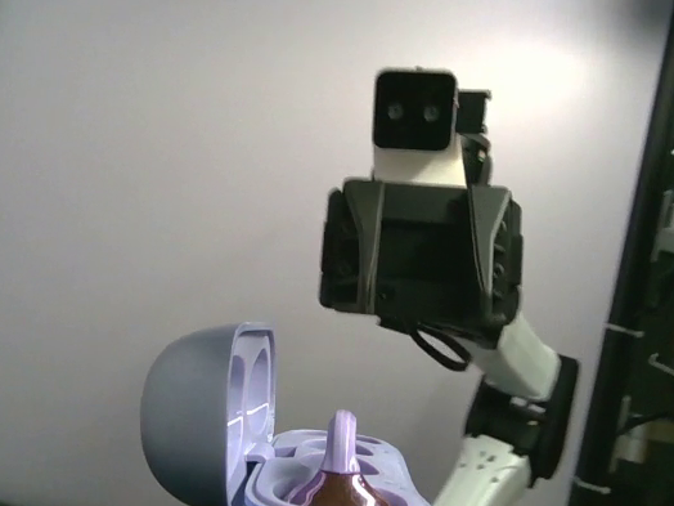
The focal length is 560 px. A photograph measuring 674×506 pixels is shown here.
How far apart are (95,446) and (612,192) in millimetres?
780

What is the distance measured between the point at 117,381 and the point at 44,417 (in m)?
0.117

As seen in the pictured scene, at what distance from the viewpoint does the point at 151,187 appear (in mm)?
780

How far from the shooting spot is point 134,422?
770 millimetres

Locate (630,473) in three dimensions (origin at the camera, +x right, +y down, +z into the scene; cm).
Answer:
(37.3, 27.9, 71.8)

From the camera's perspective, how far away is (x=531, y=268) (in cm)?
74.6

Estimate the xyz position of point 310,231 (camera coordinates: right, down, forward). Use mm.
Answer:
(-36, -30, 765)

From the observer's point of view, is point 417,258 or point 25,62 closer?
point 417,258

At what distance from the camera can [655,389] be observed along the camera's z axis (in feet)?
2.388

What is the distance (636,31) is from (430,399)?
22.25 inches

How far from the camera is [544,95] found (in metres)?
0.749

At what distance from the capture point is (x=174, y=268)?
775mm

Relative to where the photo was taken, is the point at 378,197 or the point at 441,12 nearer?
the point at 378,197

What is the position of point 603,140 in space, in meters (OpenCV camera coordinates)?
(0.355, -0.150, 0.743)

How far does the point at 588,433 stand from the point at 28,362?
765 millimetres

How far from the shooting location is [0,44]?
0.801 m

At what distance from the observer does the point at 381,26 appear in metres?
0.765

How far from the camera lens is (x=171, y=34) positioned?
784 millimetres

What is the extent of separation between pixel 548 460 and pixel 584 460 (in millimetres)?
220

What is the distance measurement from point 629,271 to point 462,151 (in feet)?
1.765

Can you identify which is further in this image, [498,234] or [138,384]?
[138,384]
